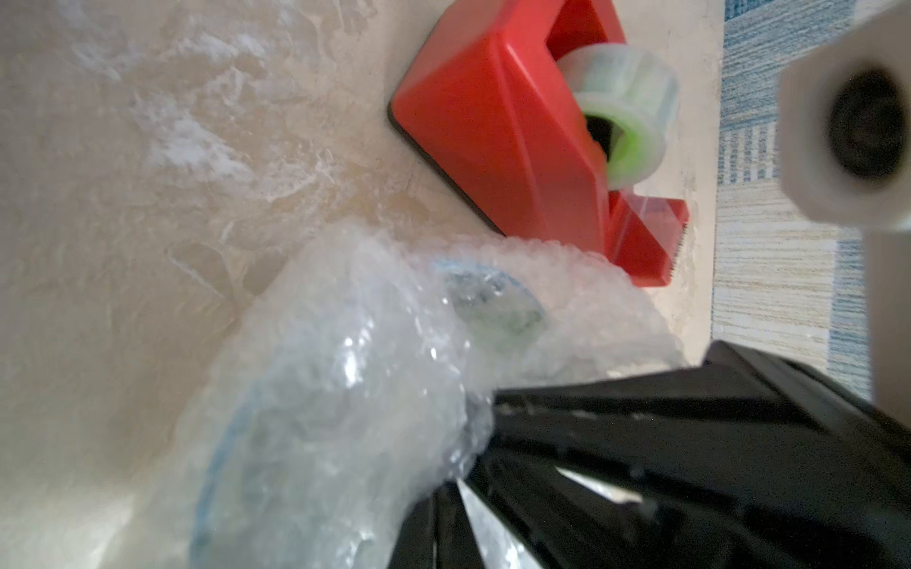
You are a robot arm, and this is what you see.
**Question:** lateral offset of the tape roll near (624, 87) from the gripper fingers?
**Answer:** right 0.059m

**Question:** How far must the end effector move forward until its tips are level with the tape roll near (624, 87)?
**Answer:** 0.056m

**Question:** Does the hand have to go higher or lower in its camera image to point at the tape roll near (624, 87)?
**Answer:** up

